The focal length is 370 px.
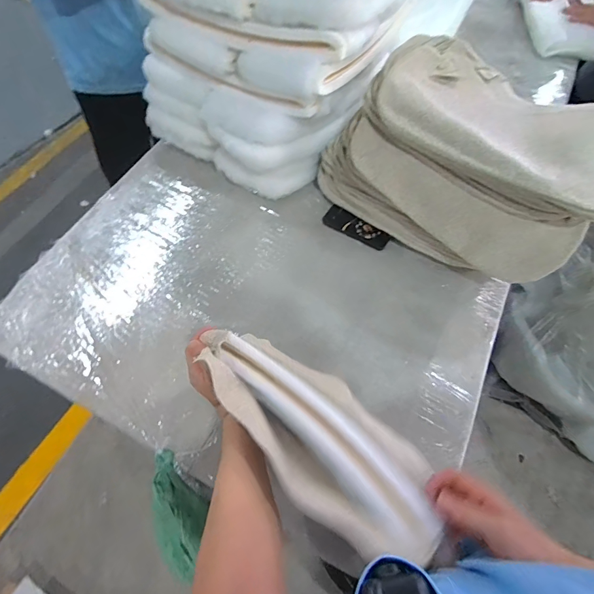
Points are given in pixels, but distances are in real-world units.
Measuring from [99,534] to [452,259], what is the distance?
4.680 ft

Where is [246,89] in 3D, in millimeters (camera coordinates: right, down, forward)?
(-107, -440, 782)

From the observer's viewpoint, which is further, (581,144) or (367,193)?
(367,193)

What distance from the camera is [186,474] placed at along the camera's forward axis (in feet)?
2.13

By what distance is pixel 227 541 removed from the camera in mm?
403

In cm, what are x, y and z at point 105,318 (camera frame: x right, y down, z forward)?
(-41.3, 4.7, 79.7)

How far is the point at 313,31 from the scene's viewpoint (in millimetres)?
633

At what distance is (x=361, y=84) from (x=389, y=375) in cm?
65.6

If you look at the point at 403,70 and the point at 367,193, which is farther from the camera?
the point at 367,193

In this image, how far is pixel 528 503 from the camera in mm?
1192

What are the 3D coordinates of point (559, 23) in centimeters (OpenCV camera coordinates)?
(86.9, -90.8, 122.5)

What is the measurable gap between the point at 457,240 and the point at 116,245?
77.7 cm

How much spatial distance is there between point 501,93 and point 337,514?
2.742ft

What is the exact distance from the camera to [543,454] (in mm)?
1295

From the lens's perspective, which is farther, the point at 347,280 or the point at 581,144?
the point at 347,280

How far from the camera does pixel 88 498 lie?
1.31 m

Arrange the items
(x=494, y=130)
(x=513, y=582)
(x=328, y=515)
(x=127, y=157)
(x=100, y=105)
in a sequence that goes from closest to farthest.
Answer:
(x=513, y=582) < (x=328, y=515) < (x=494, y=130) < (x=100, y=105) < (x=127, y=157)

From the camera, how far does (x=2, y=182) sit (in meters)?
2.10

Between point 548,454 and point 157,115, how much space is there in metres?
1.63

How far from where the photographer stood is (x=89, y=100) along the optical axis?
3.608 ft

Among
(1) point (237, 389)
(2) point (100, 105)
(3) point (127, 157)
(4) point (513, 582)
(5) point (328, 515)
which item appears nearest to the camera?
(4) point (513, 582)

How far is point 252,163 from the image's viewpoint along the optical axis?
0.88 metres

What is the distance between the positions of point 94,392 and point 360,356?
20.61 inches
